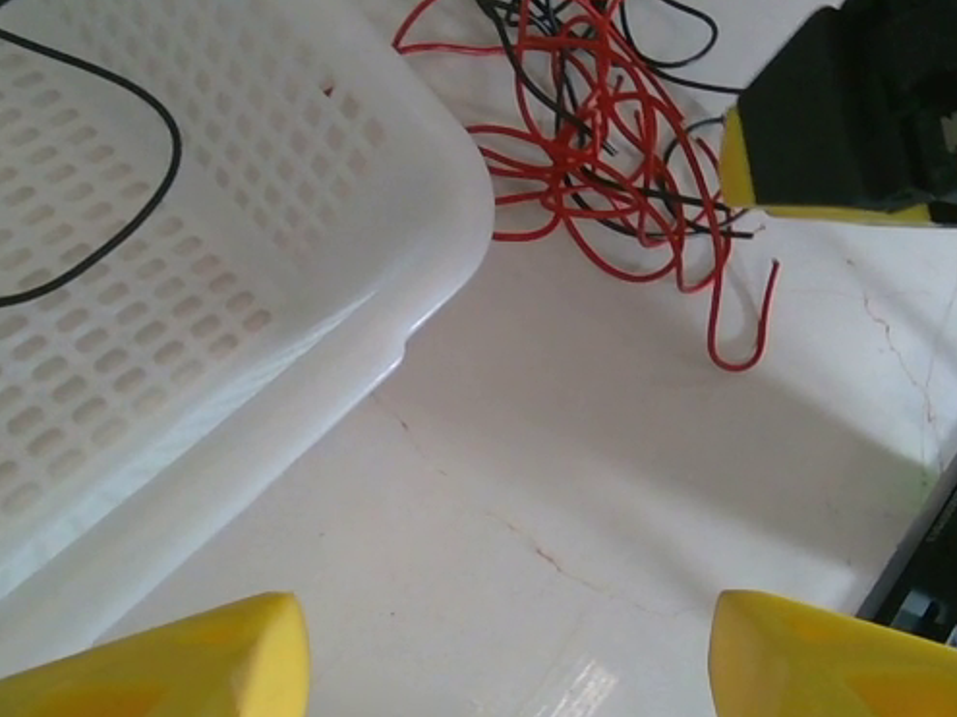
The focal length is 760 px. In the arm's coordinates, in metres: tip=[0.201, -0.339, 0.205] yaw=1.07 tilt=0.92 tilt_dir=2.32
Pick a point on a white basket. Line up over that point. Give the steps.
White basket: at (329, 200)
Going straight down, the gripper lands at: (299, 658)
Gap right in the picture ≈ -0.010 m (as if seen from straight overhead; perspective puts the point's pixel right of the landing spot)
Gap up in the picture ≈ 0.139 m
Picture right, in the arm's axes = (cos(yaw), sin(yaw)) = (cos(1.07), sin(1.07)) = (0.480, 0.877)
Picture up, in the arm's axes = (-sin(yaw), cos(yaw)) = (-0.877, 0.480)
Move = gap right * picture right + gap up * picture up = -0.010 * (0.480, 0.877) + 0.139 * (-0.877, 0.480) = (-0.127, 0.058) m
Target = tip + move = (0.201, -0.339) + (-0.127, 0.058) = (0.074, -0.281) m
Length of the move = sqrt((-0.127)^2 + 0.058^2) = 0.140 m
Lined up before the move (within 0.02 m)? 0.140 >= 0.02, so no
